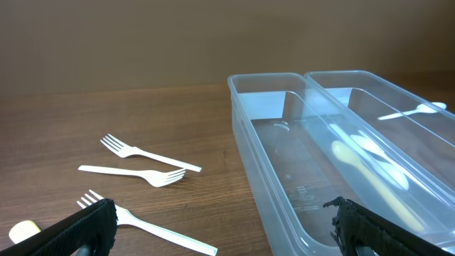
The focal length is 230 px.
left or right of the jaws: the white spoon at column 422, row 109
Right.

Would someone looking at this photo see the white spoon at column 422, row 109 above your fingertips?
Yes.

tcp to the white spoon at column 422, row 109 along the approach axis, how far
23.3 centimetres.

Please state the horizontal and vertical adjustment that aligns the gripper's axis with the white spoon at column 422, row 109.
Right by 27.6 centimetres, down by 4.5 centimetres.

